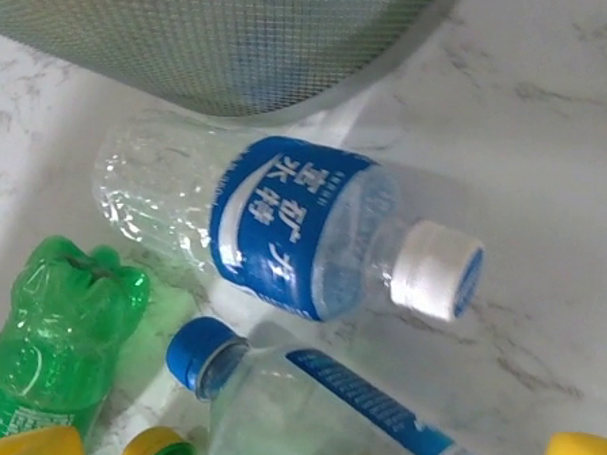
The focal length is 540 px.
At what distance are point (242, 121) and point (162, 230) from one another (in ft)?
0.245

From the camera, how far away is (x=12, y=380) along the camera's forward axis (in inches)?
9.60

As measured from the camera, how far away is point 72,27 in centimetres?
16.9

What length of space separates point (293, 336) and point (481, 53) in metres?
0.143

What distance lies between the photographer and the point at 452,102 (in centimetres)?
21.9

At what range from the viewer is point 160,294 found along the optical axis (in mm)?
283

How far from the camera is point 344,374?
0.194m

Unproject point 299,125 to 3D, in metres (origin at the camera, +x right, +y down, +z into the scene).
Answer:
(-0.002, -0.048, 0.256)

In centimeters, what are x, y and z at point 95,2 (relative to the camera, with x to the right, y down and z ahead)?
(-5.9, -6.5, 15.6)

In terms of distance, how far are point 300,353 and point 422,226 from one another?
0.212 ft

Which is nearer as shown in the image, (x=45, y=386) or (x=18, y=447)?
(x=18, y=447)

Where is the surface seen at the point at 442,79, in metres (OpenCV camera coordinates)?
(0.057, -0.061, 0.223)

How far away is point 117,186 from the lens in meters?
0.224

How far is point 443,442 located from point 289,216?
91 mm

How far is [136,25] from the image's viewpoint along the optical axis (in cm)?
17.0

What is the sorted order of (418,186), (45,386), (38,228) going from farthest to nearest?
(38,228), (45,386), (418,186)

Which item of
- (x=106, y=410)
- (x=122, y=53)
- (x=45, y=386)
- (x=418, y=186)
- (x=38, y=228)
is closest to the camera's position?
(x=122, y=53)

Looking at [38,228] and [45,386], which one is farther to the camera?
[38,228]

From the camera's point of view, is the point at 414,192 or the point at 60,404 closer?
the point at 414,192

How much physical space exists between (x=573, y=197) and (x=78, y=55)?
0.184m

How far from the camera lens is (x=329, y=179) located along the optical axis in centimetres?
17.6

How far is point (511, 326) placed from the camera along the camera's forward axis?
0.195 m

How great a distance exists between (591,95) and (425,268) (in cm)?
9.3
